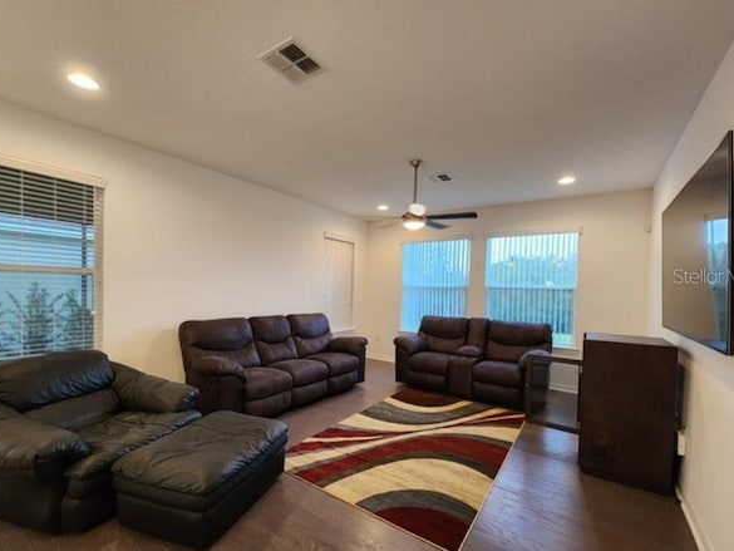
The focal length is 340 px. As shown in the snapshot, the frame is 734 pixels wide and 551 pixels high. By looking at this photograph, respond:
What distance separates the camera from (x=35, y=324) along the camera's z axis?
9.26ft

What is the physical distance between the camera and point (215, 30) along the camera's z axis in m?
1.81

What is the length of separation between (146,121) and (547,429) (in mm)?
4739

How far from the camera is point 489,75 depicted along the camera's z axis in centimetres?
214

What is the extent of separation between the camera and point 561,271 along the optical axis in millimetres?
5055

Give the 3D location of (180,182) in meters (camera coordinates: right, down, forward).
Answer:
(-2.09, -1.04, 3.81)

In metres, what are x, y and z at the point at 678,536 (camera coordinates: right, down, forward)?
(1.82, 1.53, 2.04)

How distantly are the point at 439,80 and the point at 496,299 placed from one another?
4070 mm

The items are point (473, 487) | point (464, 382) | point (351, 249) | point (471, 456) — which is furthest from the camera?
point (351, 249)

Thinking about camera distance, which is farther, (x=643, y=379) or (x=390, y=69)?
(x=643, y=379)

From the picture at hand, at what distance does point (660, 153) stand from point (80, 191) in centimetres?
541

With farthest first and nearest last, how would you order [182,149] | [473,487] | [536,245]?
[536,245]
[182,149]
[473,487]

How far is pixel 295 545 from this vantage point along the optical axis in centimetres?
186

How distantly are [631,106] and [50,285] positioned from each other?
189 inches

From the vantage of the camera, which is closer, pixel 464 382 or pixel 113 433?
pixel 113 433

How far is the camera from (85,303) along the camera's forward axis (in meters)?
3.11

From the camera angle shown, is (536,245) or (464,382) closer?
(464,382)

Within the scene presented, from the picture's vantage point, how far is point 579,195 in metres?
4.89

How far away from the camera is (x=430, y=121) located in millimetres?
2752

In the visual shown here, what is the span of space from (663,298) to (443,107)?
2365 millimetres

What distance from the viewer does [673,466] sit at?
2.46 metres

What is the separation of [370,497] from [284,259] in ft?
11.6

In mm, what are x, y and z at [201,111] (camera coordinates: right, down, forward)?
(-1301, -1287, 2674)
